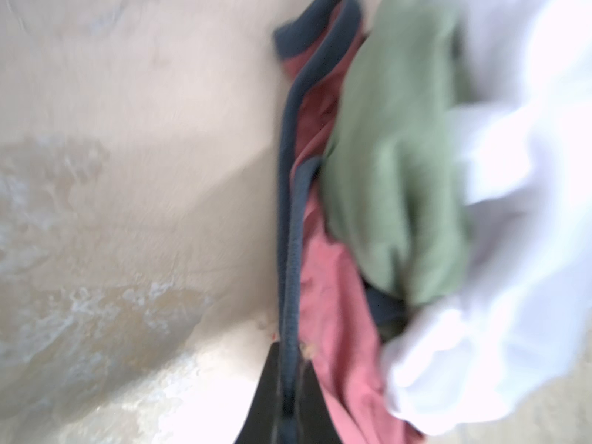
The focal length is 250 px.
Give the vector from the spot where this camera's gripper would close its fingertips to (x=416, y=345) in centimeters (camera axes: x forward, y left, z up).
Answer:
(1.7, -5.6, -0.2)

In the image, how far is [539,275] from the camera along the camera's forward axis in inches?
3.84

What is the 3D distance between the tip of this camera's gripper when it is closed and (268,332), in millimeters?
48

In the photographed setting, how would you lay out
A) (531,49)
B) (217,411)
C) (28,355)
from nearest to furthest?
(531,49) → (28,355) → (217,411)

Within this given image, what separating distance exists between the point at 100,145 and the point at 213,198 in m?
0.058

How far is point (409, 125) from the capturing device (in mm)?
80

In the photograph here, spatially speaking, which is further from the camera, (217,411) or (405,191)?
(217,411)

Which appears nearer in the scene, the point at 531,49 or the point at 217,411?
the point at 531,49

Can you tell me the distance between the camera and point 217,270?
0.439 ft

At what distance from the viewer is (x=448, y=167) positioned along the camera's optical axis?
0.082 meters

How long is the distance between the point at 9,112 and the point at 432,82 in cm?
17.0

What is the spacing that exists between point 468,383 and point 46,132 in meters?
0.217

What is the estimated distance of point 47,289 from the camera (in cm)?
10.2

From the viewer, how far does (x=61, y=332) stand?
0.102 m

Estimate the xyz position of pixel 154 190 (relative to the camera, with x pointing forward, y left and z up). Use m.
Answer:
(0.125, 0.073, 0.015)

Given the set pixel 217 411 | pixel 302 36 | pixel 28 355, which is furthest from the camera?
pixel 302 36

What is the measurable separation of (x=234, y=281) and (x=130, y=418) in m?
0.068

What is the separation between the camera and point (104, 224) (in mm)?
114

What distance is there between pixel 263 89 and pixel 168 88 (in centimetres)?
5.9

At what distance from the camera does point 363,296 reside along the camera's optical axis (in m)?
0.126

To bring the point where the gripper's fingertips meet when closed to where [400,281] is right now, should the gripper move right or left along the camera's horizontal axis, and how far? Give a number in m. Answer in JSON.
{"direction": "right", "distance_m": 0.051}

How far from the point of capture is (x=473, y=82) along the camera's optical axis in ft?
0.271

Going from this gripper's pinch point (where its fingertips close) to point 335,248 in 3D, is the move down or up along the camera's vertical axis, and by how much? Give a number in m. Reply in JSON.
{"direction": "up", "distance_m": 0.036}

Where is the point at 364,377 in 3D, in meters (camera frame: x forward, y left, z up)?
(0.123, -0.033, -0.070)

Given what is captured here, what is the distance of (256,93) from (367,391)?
17.2 centimetres

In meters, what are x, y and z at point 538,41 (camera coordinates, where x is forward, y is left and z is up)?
(0.072, -0.070, 0.048)

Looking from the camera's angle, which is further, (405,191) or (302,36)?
(302,36)
